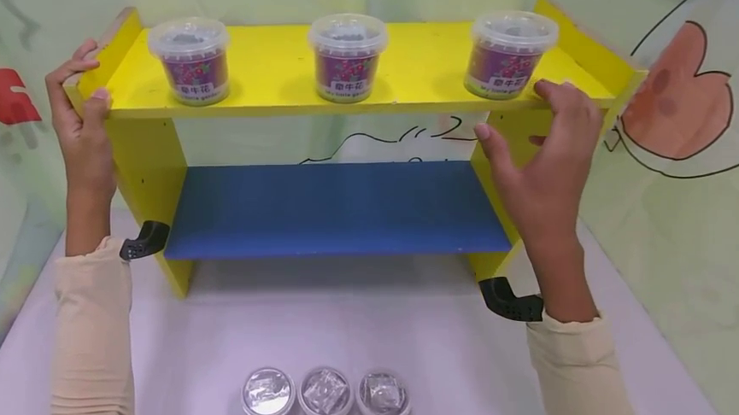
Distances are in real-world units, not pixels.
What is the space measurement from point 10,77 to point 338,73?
0.527 meters

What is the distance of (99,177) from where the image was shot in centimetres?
34.9

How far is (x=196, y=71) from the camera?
320 millimetres

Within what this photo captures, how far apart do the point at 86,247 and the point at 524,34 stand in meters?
0.445

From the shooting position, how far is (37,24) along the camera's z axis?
16.86 inches

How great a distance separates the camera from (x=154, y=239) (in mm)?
380

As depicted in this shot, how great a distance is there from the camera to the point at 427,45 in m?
0.480

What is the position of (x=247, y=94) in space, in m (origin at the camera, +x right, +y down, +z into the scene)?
(-0.118, -0.122, 0.379)

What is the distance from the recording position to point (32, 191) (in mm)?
599

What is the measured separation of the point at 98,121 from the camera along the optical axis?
327 millimetres

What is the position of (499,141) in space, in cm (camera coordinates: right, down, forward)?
(11.3, -6.6, 38.4)

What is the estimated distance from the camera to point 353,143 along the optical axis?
0.725 metres

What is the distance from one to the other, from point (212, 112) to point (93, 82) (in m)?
0.117

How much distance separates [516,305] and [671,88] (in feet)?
1.673

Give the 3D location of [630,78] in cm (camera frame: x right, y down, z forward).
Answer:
(22.4, -12.5, 39.5)

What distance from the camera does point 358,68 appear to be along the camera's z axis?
0.344 metres
